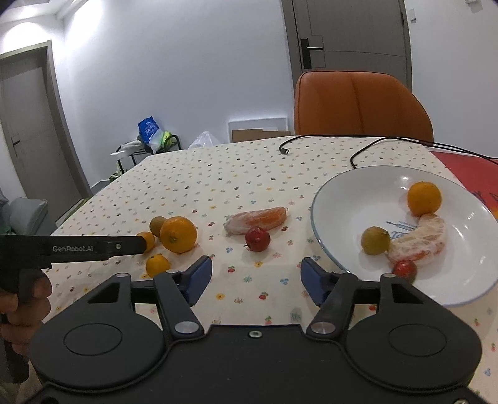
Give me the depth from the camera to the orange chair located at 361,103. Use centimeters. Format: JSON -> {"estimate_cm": 61}
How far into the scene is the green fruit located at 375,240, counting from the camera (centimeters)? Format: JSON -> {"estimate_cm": 18}
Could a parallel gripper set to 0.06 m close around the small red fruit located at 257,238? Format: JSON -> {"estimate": true}
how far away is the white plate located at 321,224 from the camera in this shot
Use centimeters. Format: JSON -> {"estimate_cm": 20}
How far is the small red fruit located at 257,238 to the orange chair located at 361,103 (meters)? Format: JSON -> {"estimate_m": 0.61}
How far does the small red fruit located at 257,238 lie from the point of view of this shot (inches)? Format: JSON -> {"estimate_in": 9}
